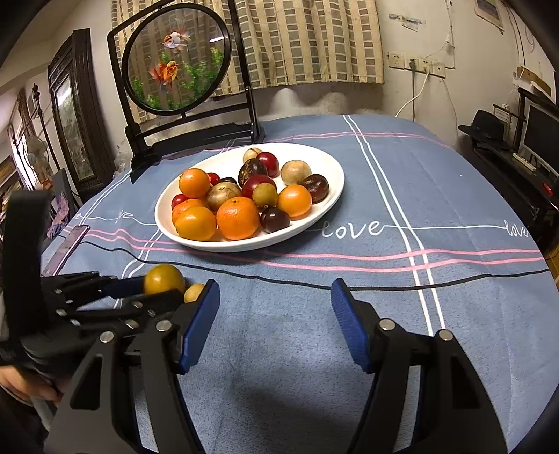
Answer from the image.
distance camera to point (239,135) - 46.1 centimeters
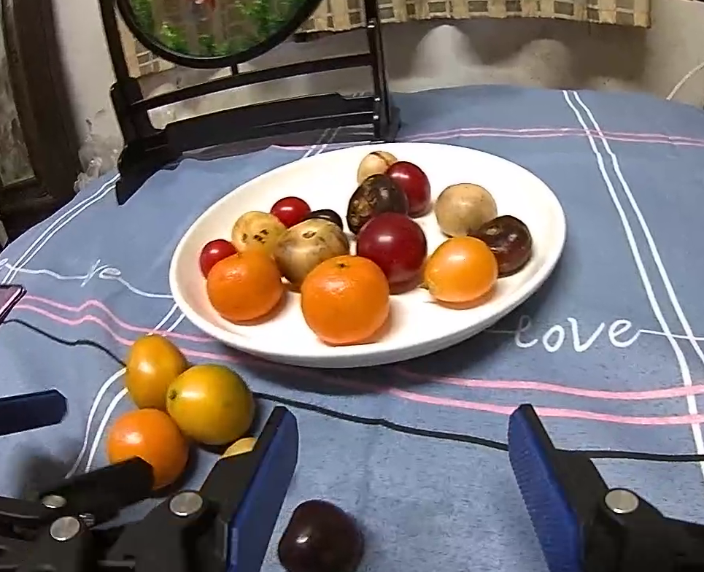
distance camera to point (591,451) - 15.3 centimeters
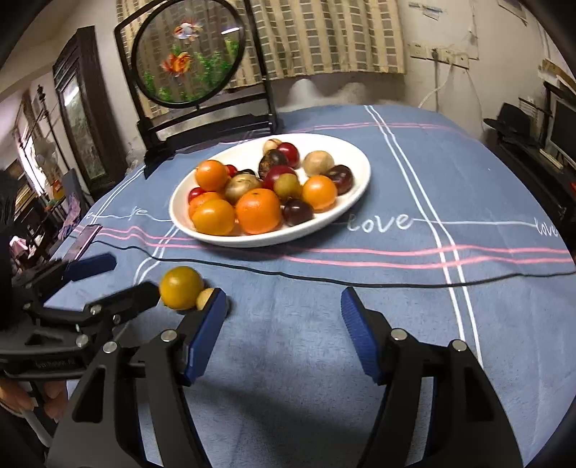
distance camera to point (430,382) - 9.5 centimeters
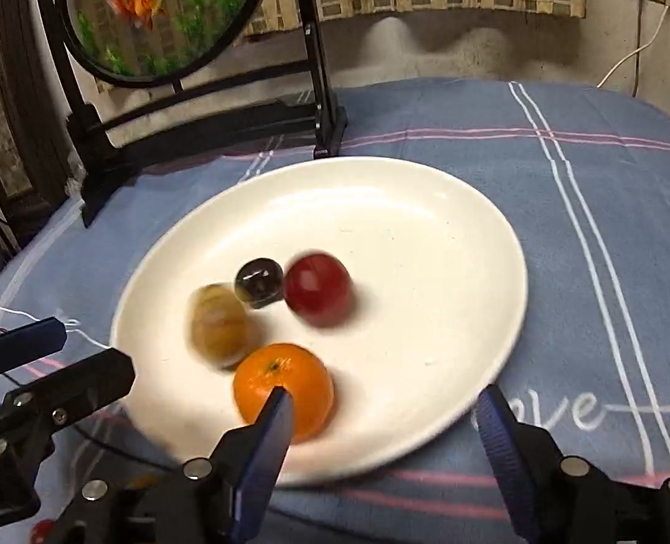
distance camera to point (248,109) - 40.3 centimeters
